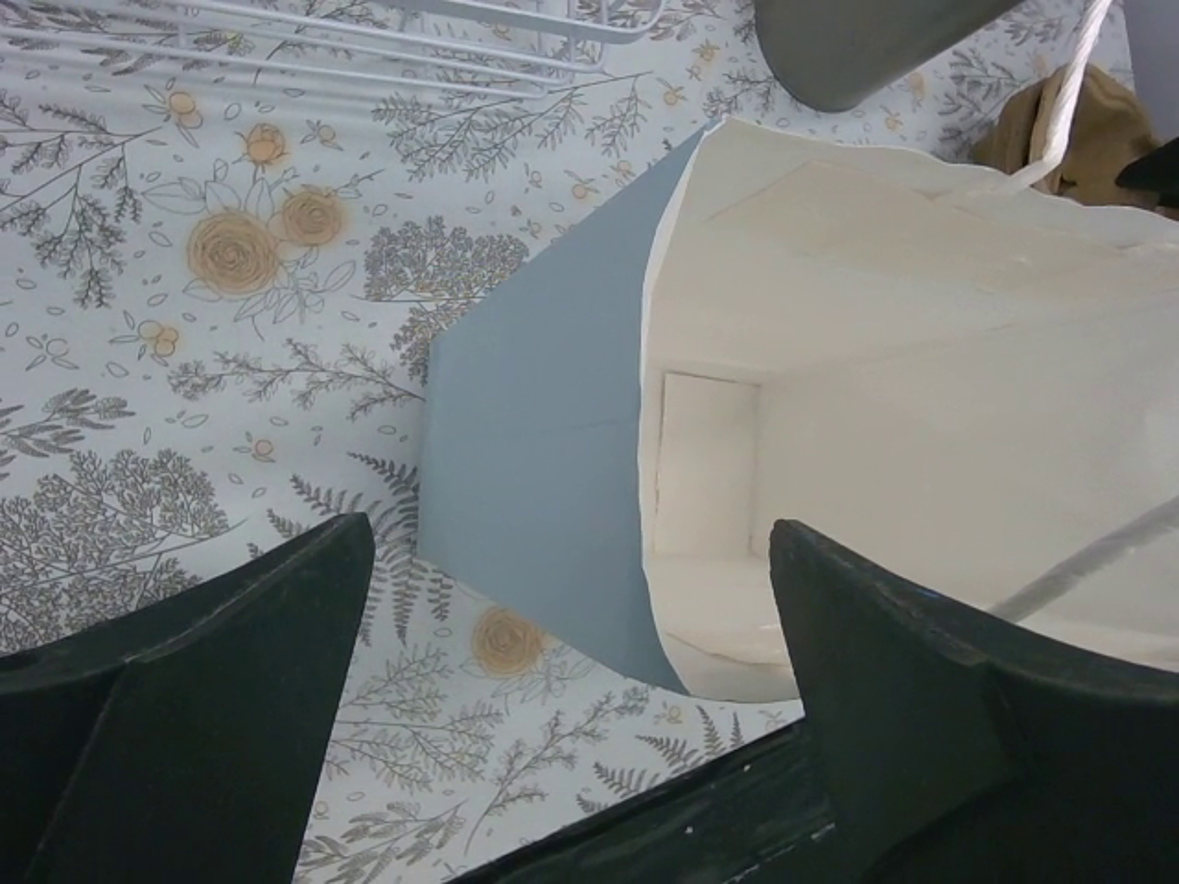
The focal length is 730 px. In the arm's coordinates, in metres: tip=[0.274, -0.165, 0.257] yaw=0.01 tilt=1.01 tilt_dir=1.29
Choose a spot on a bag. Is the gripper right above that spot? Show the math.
Bag: pixel (903, 350)
Going straight down, the gripper lands at: (380, 512)
Error right in the picture ≈ 0.214 m
Error up in the picture ≈ 0.076 m
Picture right, in the arm's axes = (cos(yaw), sin(yaw)) = (cos(0.01), sin(0.01)) = (1.000, 0.010)
Picture up, in the arm's axes = (-sin(yaw), cos(yaw)) = (-0.010, 1.000)
Move = error right × picture right + error up × picture up = 0.214 × (1.000, 0.010) + 0.076 × (-0.010, 1.000) = (0.213, 0.078) m
New position = tip + move = (0.274, -0.165) + (0.213, 0.078) = (0.487, -0.087) m
Distance to move = √(0.213² + 0.078²) = 0.227 m
Lined up (within 0.02 m)? 0.227 ≥ 0.02, so no
